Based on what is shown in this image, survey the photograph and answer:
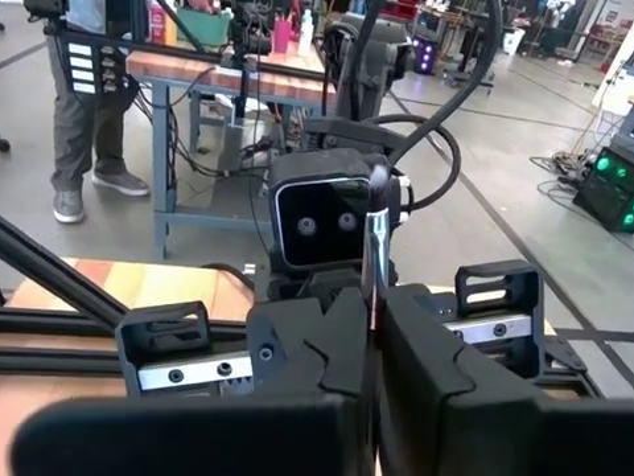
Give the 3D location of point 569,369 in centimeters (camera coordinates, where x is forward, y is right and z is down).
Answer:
(55.3, 33.6, 17.4)

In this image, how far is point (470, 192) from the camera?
10.302ft

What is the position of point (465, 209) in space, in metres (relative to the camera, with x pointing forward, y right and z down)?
(2.876, 1.014, -0.195)

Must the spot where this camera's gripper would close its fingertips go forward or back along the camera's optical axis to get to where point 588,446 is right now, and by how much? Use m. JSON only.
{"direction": "back", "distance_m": 0.075}

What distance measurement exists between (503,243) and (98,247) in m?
2.208

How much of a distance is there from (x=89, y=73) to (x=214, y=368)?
171.0 cm

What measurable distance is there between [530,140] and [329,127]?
4.957m

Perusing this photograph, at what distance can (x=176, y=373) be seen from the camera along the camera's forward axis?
0.179m

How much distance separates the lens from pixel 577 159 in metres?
3.916

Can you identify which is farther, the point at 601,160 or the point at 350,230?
the point at 601,160

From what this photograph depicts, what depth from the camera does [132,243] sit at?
192.7 cm

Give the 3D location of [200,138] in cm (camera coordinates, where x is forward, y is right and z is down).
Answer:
(283.9, -76.3, -65.5)

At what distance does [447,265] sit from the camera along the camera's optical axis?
229.0 centimetres

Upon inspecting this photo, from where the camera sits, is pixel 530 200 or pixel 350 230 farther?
pixel 530 200

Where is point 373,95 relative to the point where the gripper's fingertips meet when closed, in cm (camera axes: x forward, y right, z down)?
(28.1, 3.7, -14.8)

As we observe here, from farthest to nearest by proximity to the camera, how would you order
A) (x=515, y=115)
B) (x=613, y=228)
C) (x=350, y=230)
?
(x=515, y=115) → (x=613, y=228) → (x=350, y=230)

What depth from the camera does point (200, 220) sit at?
5.956 ft

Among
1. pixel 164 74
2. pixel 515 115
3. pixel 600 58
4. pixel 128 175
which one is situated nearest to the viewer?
pixel 164 74

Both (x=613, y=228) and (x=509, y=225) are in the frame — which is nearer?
(x=509, y=225)

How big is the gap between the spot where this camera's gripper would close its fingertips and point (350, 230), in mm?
95

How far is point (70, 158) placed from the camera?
72.63 inches

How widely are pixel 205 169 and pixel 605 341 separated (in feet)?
7.270

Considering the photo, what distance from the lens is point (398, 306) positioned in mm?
93

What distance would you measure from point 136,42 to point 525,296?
1714 mm

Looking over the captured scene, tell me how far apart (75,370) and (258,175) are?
1885mm

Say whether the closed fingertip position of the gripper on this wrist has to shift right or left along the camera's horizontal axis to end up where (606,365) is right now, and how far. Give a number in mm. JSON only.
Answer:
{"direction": "right", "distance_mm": 1275}

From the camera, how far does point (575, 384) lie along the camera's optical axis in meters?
0.542
